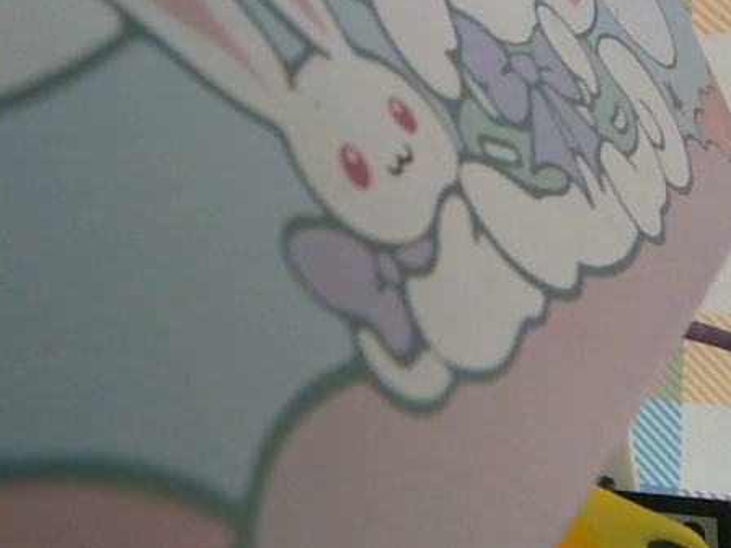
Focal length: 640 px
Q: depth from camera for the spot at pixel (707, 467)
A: 24.2 inches.
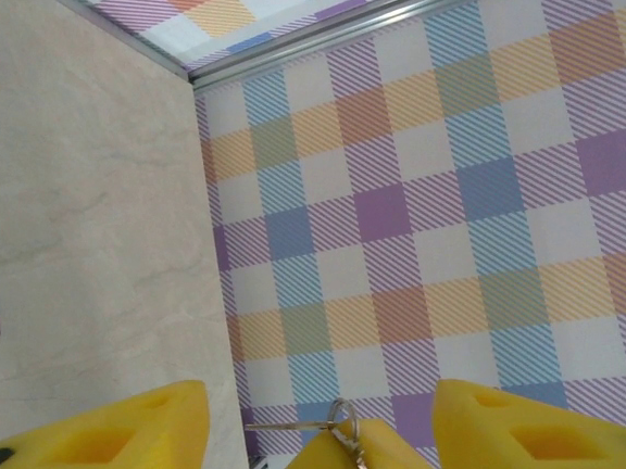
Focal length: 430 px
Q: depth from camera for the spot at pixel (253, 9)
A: 27.2 inches.
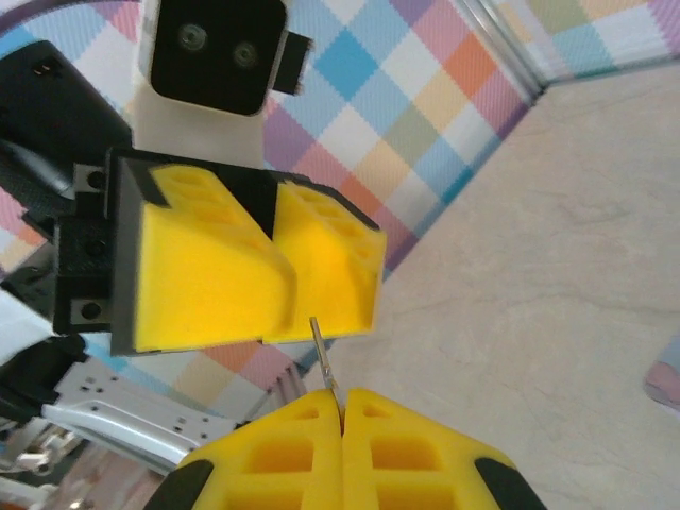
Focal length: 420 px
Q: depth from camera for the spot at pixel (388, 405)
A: 3.2 inches.
